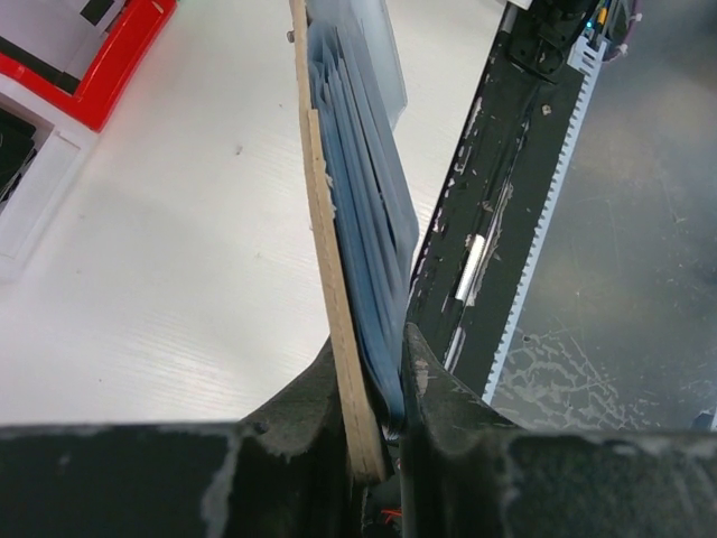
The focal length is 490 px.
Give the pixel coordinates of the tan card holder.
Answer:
(331, 224)

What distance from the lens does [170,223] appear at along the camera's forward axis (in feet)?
1.334

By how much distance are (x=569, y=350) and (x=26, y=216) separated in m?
0.516

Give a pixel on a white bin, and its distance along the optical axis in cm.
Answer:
[3, 240], 34.1 cm

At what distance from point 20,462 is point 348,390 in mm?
63

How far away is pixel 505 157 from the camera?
0.498 meters

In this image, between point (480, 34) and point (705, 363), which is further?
point (705, 363)

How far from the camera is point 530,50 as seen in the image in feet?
1.632

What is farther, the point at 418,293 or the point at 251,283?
the point at 418,293

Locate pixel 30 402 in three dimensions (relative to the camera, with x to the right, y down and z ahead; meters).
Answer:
(-0.250, 0.103, 0.380)

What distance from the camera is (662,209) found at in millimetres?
565

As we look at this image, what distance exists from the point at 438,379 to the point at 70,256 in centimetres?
37.7

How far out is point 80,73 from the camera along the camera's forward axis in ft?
1.206

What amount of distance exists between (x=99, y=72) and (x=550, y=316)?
1.537 ft

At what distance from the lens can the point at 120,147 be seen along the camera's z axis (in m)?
0.394

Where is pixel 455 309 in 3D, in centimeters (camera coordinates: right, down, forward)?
(9.8, 4.1, 48.4)

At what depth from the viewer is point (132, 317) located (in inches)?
15.74

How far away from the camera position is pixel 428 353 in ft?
0.362

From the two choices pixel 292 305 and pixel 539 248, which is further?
pixel 539 248
